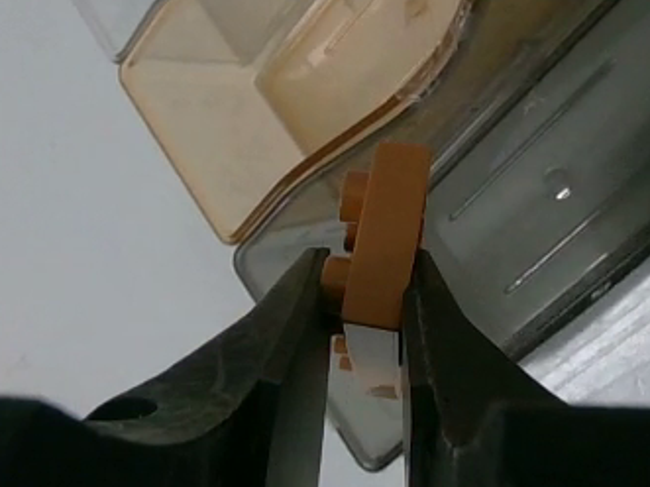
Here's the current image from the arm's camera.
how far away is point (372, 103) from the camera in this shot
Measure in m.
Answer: I'd estimate 0.285 metres.
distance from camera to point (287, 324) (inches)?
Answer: Somewhere near 4.1 inches.
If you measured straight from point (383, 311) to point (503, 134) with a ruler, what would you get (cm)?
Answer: Around 14.6 centimetres, point to point.
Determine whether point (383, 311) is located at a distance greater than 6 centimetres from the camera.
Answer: Yes.
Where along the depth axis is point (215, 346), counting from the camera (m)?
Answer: 0.099 metres.
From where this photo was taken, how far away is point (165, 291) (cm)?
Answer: About 36.4 centimetres from the camera.
